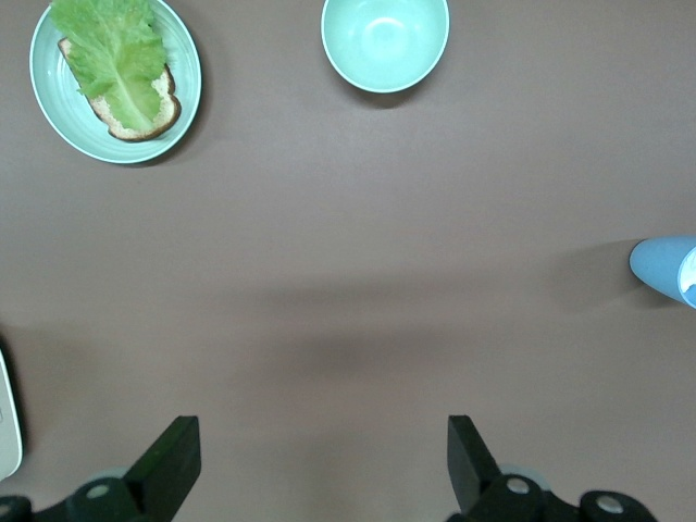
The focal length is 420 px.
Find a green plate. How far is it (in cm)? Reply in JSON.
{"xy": [66, 109], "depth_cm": 50.6}
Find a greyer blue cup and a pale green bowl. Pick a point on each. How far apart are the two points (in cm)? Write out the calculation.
Greyer blue cup: at (663, 261), depth ≈ 46.1 cm
Pale green bowl: at (383, 44), depth ≈ 48.8 cm
Offset across the image ≈ 39.9 cm
Depth offset = 48.8 - 46.1 = 2.7 cm
Total distance = √(offset across the image² + depth offset²) = √(39.9² + 2.7²) = 40.0 cm
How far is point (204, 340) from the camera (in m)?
0.56
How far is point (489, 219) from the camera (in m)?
0.53
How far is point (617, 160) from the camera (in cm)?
51.0
